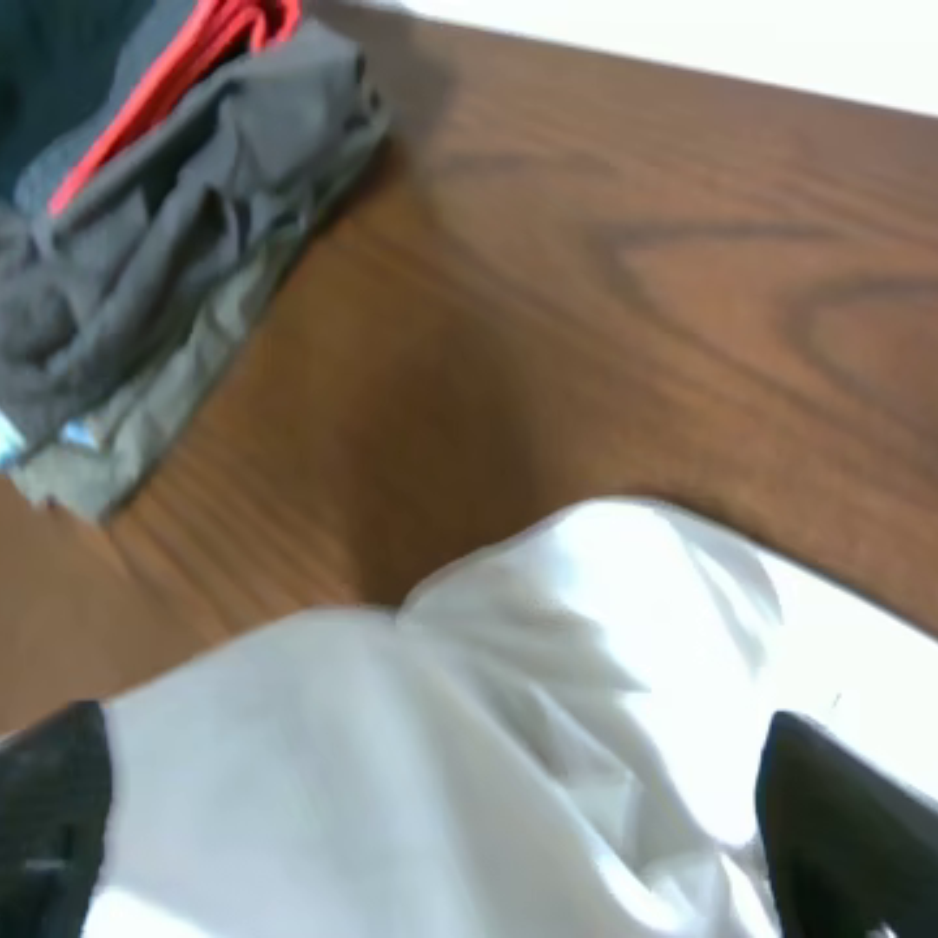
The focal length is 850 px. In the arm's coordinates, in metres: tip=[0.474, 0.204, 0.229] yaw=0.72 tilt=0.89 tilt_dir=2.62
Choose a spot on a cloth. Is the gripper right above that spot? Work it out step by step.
Cloth: pixel (45, 300)
Going straight down, the gripper lands at: (674, 809)
Error right in the picture ≈ -0.253 m
Error up in the picture ≈ 0.217 m
Picture right, in the arm's axes = (cos(yaw), sin(yaw)) = (cos(0.72), sin(0.72)) = (0.752, 0.659)
Picture up, in the arm's axes = (-sin(yaw), cos(yaw)) = (-0.659, 0.752)
Move = error right × picture right + error up × picture up = -0.253 × (0.752, 0.659) + 0.217 × (-0.659, 0.752) = (-0.333, -0.004) m
Goal = tip + move = (0.474, 0.204) + (-0.333, -0.004) = (0.141, 0.200) m
Length of the move = √((-0.333)² + (-0.004)²) = 0.333 m
Lined up (within 0.02 m)? 0.333 ≥ 0.02, so no
